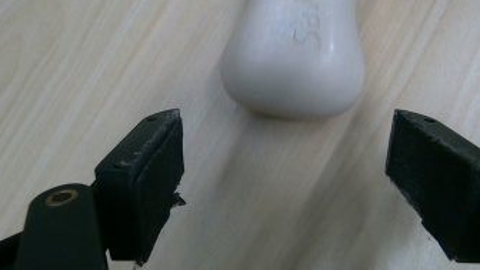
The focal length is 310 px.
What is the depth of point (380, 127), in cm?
12.3
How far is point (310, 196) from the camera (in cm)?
12.2
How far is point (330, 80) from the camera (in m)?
0.102
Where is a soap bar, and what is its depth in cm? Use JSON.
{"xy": [297, 30], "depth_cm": 10.2}
